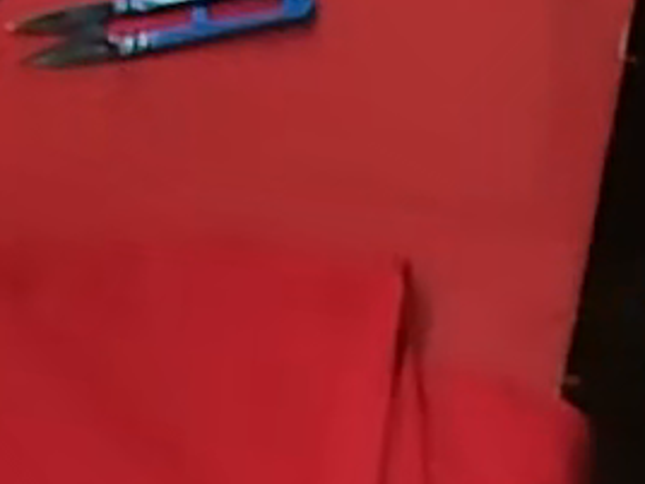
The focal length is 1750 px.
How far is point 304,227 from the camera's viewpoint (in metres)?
0.58

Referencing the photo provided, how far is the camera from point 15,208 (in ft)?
1.87

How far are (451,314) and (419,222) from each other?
0.110ft

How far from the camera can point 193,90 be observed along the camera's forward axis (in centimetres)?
59.8

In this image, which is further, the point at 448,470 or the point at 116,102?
the point at 116,102

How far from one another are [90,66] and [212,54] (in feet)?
0.14

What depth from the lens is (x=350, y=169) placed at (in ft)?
1.94

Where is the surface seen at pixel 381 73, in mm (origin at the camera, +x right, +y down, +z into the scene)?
(20, -59, 609)

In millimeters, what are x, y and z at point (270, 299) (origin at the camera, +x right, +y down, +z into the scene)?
(-17, 18, 562)

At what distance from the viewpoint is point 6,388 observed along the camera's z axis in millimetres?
529

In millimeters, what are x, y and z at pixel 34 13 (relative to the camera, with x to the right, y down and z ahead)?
(-101, -80, 611)

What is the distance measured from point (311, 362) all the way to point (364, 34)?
0.13 meters

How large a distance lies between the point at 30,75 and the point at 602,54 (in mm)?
200

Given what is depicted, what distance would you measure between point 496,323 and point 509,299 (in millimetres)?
10

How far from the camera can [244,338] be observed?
553 mm

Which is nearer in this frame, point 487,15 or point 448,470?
point 448,470

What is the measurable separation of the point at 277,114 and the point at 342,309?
0.08 metres

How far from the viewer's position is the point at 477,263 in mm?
581

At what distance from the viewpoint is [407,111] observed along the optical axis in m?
0.60

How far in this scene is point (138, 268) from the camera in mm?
562
